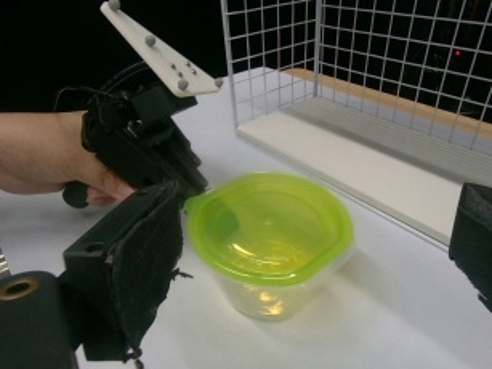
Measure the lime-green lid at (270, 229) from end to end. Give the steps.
Actual size ≈ 10.4 cm
Endpoints: (188, 229), (351, 229)
Size in pixels = 351 - 188 = 163 px
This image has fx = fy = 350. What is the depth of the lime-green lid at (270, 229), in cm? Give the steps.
Distance from the camera = focal length · actual size / size in pixels = 350 · 10.4 / 163 = 22.3 cm
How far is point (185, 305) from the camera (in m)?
0.249
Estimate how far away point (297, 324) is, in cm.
23.6
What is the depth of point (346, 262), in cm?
28.1
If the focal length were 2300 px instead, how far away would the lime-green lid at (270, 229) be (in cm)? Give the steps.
Distance from the camera = focal length · actual size / size in pixels = 2300 · 10.4 / 163 = 146.7 cm
